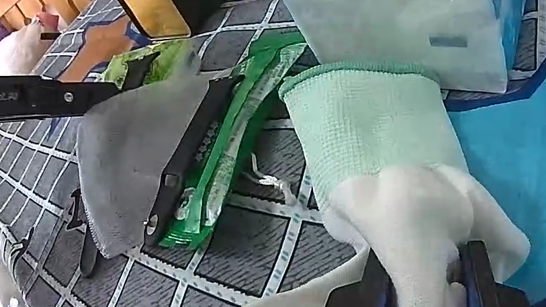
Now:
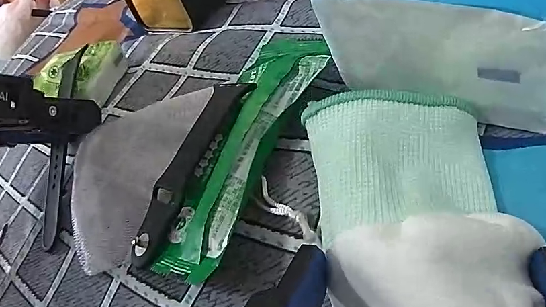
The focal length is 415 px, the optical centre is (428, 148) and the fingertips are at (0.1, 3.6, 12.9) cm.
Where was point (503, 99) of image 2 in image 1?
[457, 64]
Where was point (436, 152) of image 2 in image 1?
[404, 113]
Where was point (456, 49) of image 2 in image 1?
[408, 22]
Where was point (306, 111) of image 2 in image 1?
[284, 85]
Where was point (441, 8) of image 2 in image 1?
out of view
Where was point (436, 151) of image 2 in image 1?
[404, 113]
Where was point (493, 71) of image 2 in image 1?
[443, 39]
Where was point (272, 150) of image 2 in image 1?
[260, 131]
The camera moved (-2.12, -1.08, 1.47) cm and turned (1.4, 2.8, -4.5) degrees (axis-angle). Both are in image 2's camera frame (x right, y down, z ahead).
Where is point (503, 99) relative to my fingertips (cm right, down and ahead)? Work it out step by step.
In image 1: (457, 64)
Lens distortion: small
Corrected for the turn = (457, 64) rotated by (-1.4, -2.8, 4.5) degrees = (443, 76)
Disparity in x = 443 - 503 = -60 px
Pixels from centre = 443 - 428 = 15 px
Depth = (focal length · move right - pixels from centre · move ahead) / disparity = (415 · (-2.12) - 15 · 1.47) / (-60) = (-879.8 - 22.05) / (-60) = -901.85 / (-60) = 15.0 cm
Right of the camera = (x - centre x) · depth / focal length = (503 - 428) · 15.0 / 415 = 2.7 cm
Down from the camera = (y - centre y) · depth / focal length = (99 - 148) · 15.0 / 415 = -1.8 cm
From the fingertips = (right, down, depth) - fingertips = (2.7, -1.8, 15.0) - (0.1, 3.6, 12.9) = (2.6, -5.4, 2.1) cm
Would closing now pinch that exact spot? no
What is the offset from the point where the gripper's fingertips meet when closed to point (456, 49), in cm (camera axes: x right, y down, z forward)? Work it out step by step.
In image 1: (408, 22)
Lens distortion: small
Corrected for the turn = (408, 22) rotated by (-1.4, -2.8, 4.5) degrees = (397, 31)
Disparity in x = 397 - 456 = -59 px
Pixels from centre = 397 - 428 = -31 px
Depth = (focal length · move right - pixels from centre · move ahead) / disparity = (415 · (-2.12) - (-31) · 1.47) / (-59) = (-879.8 - (-45.57)) / (-59) = -834.23 / (-59) = 14.1 cm
Right of the camera = (x - centre x) · depth / focal length = (456 - 428) · 14.1 / 415 = 1.0 cm
Down from the camera = (y - centre y) · depth / focal length = (49 - 148) · 14.1 / 415 = -3.4 cm
From the fingertips = (right, down, depth) - fingertips = (1.0, -3.4, 14.1) - (0.1, 3.6, 12.9) = (0.9, -7.0, 1.2) cm
Would closing now pinch that exact spot? no
